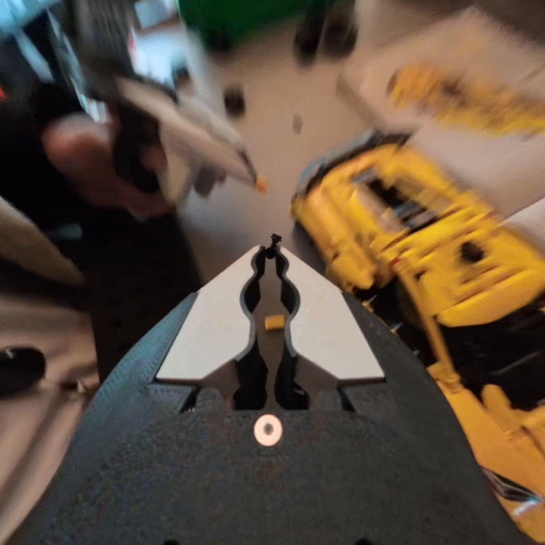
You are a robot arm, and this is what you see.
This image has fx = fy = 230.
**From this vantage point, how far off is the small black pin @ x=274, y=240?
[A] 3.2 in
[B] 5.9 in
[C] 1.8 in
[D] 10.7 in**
B

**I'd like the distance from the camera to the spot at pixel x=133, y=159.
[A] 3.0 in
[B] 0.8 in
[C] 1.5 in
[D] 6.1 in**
D

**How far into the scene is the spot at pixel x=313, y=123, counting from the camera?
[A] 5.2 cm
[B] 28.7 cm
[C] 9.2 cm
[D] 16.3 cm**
B

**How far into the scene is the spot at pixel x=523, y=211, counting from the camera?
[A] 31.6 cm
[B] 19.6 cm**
B

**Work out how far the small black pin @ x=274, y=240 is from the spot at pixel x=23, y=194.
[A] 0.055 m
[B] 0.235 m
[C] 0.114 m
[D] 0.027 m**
B

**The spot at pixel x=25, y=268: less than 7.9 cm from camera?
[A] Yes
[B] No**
B

